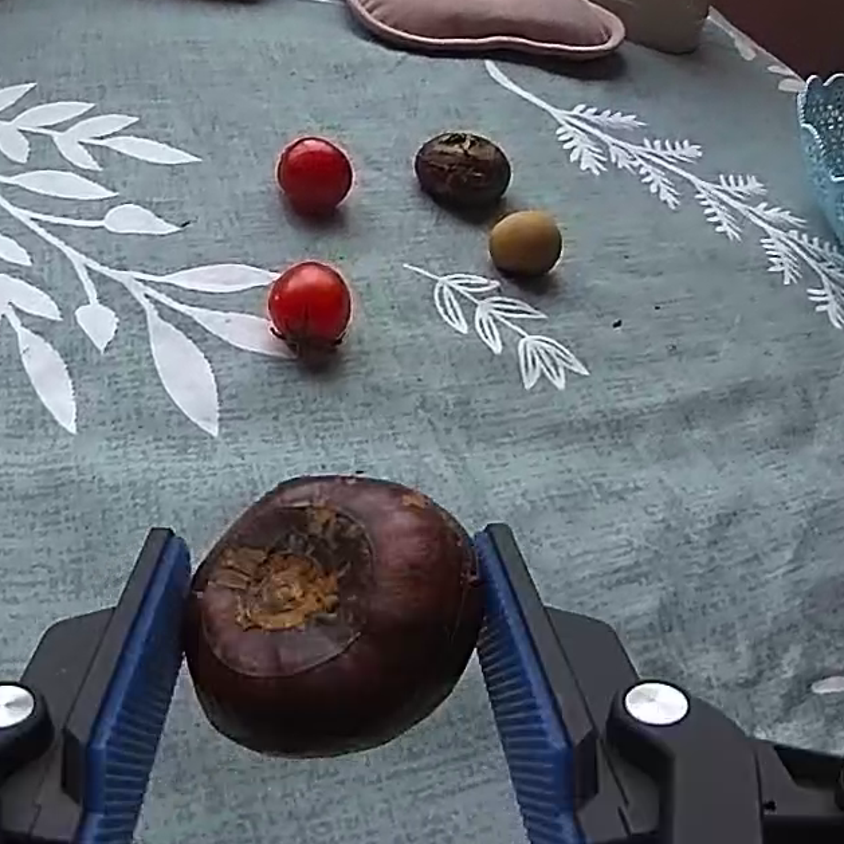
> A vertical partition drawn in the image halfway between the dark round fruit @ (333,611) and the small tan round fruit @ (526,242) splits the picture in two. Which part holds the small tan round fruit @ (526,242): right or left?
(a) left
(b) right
b
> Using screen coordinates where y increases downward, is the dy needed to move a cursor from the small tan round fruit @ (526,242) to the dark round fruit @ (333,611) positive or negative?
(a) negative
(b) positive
b
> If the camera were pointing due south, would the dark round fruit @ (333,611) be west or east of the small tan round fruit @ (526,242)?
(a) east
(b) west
a
